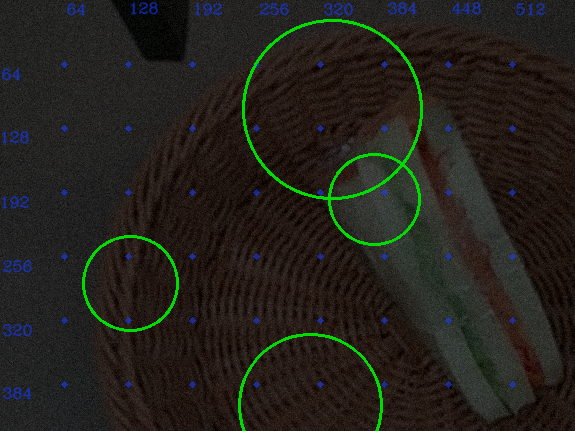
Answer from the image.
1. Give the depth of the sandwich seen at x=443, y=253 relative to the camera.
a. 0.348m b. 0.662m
a.
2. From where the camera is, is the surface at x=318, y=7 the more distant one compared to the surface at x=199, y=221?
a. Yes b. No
a.
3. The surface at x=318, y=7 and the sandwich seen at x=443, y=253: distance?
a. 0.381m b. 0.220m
b.
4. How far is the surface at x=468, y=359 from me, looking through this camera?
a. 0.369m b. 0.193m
a.
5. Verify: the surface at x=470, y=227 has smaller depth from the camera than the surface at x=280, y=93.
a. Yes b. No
a.
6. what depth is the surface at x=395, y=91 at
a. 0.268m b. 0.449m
b.
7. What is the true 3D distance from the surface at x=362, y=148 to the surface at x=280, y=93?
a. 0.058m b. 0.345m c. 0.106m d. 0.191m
c.
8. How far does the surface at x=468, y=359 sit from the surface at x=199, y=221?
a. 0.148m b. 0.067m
a.
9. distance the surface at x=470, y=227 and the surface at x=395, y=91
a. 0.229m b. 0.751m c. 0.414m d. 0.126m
d.
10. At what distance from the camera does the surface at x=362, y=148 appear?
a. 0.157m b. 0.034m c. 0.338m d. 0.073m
c.
